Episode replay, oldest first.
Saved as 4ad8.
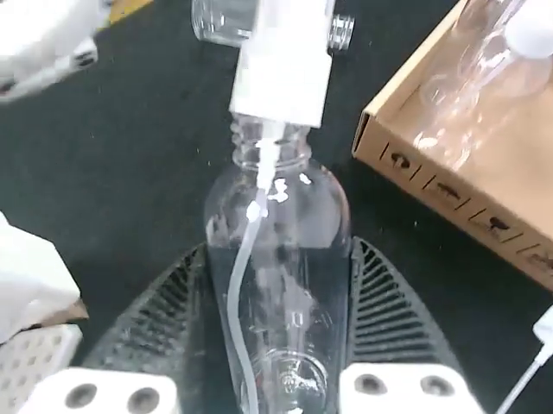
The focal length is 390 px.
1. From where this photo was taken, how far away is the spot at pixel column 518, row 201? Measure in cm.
about 25.6 cm
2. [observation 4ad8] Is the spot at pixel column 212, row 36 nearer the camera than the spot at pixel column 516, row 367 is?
no
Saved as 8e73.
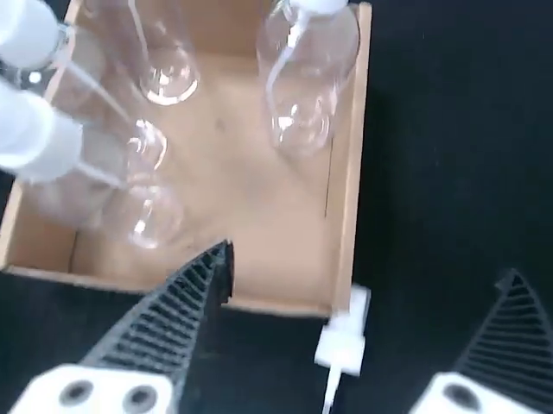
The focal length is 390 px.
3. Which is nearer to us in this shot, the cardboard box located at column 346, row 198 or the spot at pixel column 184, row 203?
the cardboard box located at column 346, row 198
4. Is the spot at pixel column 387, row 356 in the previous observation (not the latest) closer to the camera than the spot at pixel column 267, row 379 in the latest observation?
yes
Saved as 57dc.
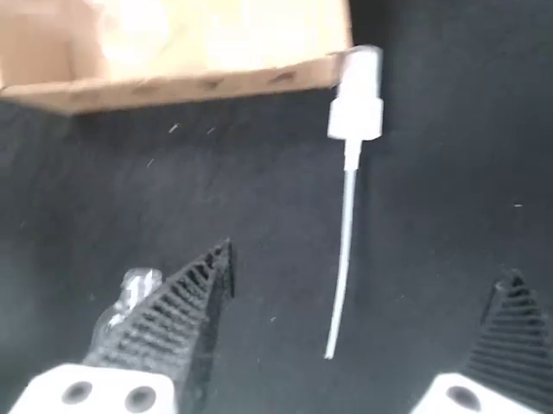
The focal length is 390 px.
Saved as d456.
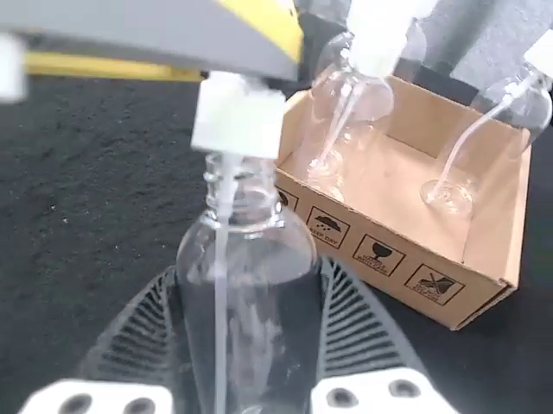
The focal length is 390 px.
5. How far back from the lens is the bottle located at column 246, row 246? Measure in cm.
about 10.1 cm
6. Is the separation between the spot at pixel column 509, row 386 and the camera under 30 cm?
yes
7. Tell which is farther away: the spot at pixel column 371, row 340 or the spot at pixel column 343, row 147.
the spot at pixel column 343, row 147
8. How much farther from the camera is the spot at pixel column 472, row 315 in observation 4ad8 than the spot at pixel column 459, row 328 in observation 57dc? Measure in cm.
3.5 cm
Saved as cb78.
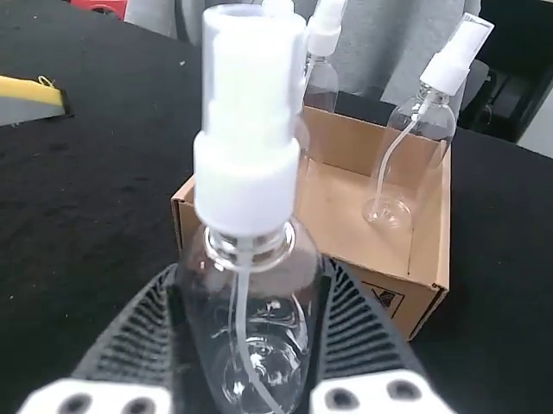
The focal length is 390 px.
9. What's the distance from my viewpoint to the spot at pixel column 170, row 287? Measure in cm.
about 11.2 cm
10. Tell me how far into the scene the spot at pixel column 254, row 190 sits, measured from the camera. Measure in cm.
about 8.5 cm
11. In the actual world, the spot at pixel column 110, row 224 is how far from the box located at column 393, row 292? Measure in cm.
about 18.8 cm
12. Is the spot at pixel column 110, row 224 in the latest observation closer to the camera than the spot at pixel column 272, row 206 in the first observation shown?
no
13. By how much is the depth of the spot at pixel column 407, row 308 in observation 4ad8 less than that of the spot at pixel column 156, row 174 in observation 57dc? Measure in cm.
12.0 cm
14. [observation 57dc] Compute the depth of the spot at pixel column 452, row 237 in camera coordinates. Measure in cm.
about 19.6 cm
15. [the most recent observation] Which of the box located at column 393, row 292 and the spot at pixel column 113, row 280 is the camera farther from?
the spot at pixel column 113, row 280
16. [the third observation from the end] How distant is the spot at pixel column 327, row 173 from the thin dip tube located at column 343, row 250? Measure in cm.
about 4.1 cm
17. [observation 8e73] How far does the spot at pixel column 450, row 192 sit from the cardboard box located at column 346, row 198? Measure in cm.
about 8.8 cm
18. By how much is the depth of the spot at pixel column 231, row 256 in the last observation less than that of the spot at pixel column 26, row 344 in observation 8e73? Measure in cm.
11.5 cm
